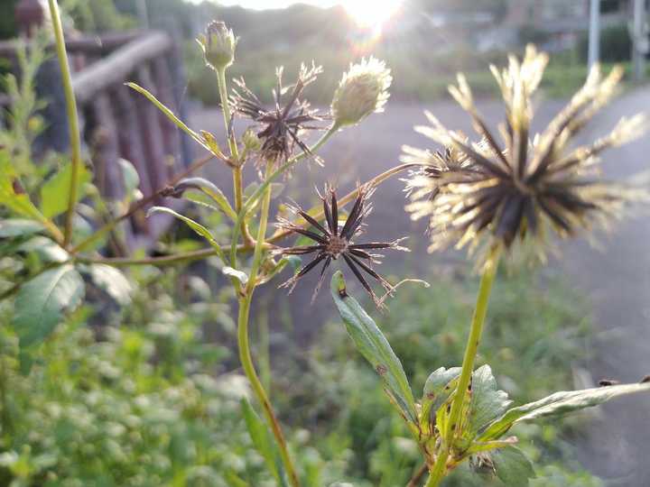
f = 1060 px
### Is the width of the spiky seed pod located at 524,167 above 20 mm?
yes

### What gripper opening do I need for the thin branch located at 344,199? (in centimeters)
0.1 cm

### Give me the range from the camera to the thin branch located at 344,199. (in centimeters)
17.9 cm

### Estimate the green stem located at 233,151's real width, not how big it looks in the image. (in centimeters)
0.1 cm

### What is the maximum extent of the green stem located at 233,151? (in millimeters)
28 mm

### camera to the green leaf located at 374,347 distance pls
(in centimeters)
17.0 cm

